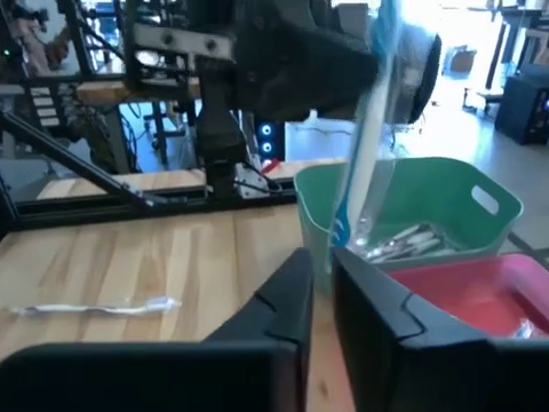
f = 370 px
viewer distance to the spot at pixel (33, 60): 1.54 m
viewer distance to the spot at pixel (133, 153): 1.78 m
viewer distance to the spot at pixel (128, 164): 1.71 m
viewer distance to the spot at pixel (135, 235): 0.62 m
